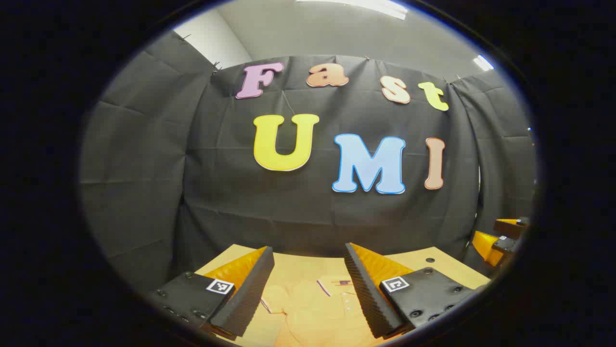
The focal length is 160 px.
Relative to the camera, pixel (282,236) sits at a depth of 0.763 meters.
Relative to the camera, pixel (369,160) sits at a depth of 0.755 meters.
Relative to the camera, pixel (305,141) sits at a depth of 0.800 meters.
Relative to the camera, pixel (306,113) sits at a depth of 0.819 meters.
